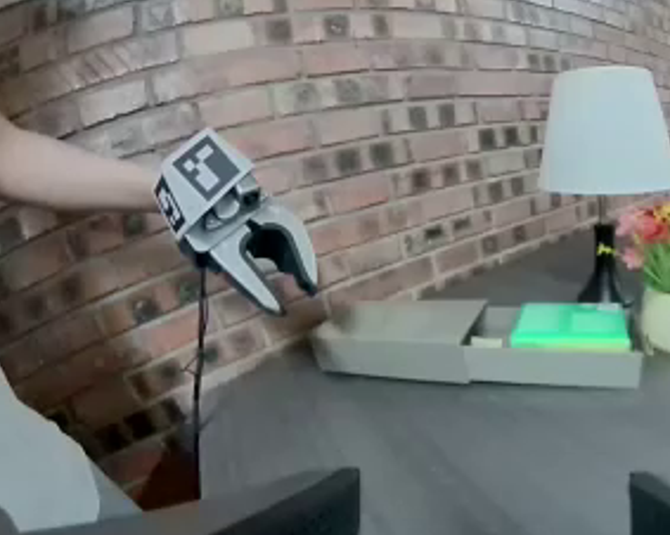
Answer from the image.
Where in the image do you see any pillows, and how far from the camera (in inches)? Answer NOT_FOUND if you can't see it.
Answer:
NOT_FOUND
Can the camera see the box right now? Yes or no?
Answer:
Yes.
